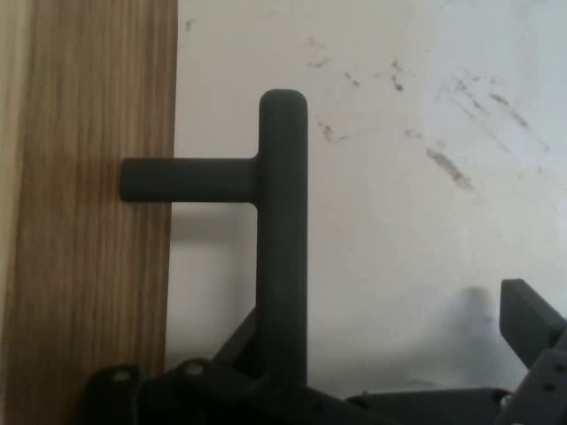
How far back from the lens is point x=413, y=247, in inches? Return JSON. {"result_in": 8.5}
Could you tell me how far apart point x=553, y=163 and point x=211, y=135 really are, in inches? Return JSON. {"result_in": 5.5}
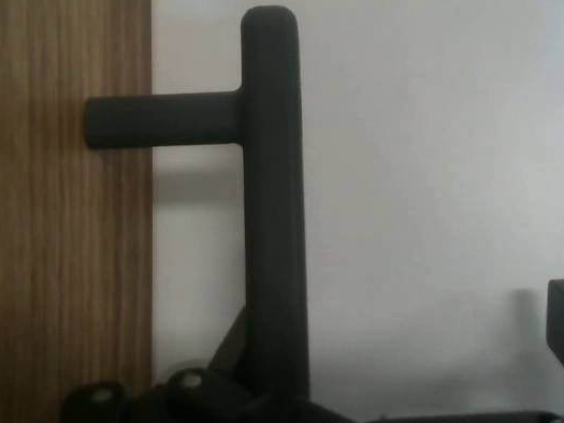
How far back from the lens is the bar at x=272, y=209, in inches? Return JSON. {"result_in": 5.4}
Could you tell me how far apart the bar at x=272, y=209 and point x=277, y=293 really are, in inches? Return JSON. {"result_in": 0.7}
